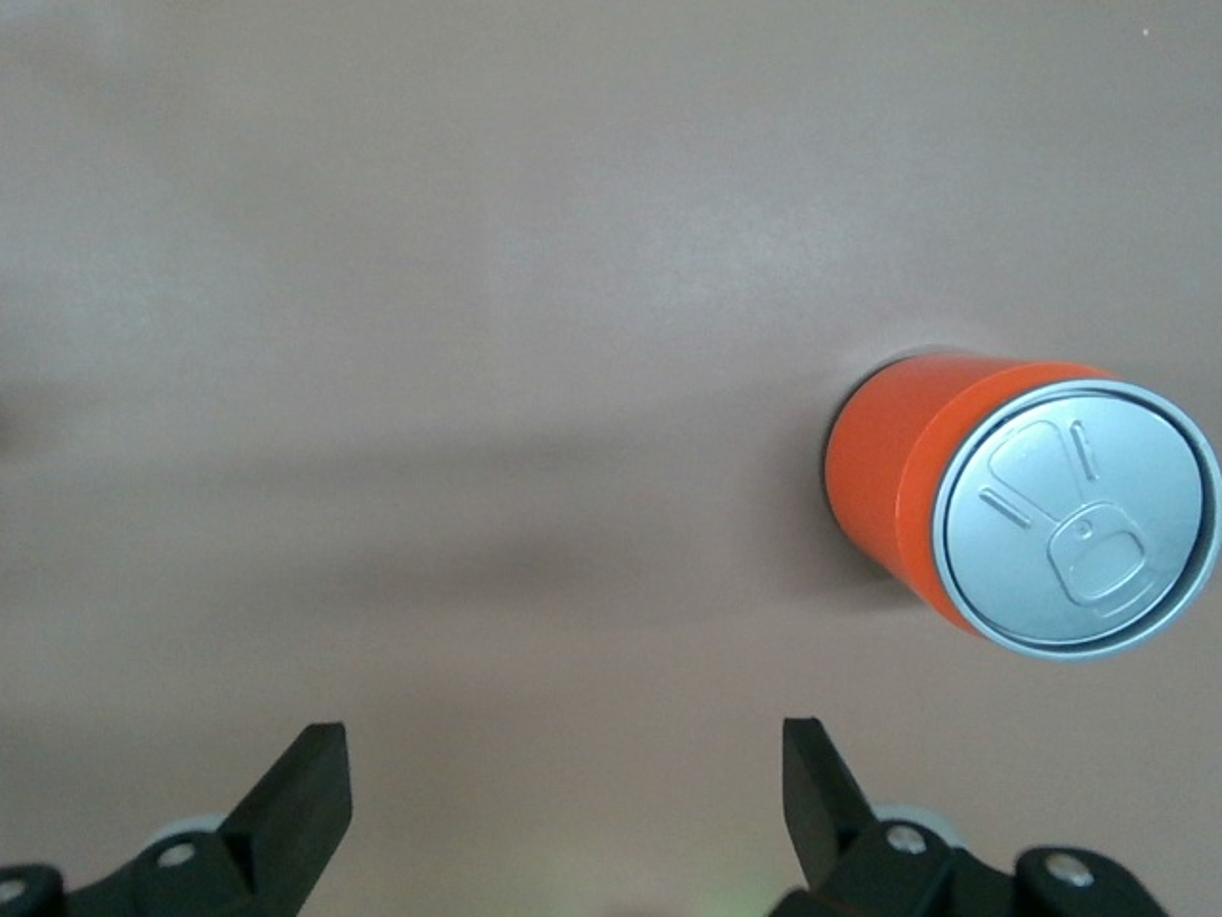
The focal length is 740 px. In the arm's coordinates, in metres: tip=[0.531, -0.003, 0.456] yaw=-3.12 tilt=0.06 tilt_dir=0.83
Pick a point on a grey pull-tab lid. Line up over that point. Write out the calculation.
Grey pull-tab lid: pixel (1075, 511)
Spot straight below the gripper: (619, 446)
Gap right in the picture ≈ 0.264 m
Gap up in the picture ≈ -0.011 m
Picture right, in the arm's axes = (cos(yaw), sin(yaw)) = (cos(-3.12), sin(-3.12)) = (-1.000, -0.022)
Picture up, in the arm's axes = (-sin(yaw), cos(yaw)) = (0.022, -1.000)
Move = gap right × picture right + gap up × picture up = 0.264 × (-1.000, -0.022) + (-0.011) × (0.022, -1.000) = (-0.264, 0.005) m
Target = tip + move = (0.531, -0.003) + (-0.264, 0.005) = (0.267, 0.002) m
Length of the move = √((-0.264)² + 0.005²) = 0.264 m
Lined up before moving (within 0.02 m)? 0.264 ≥ 0.02, so no
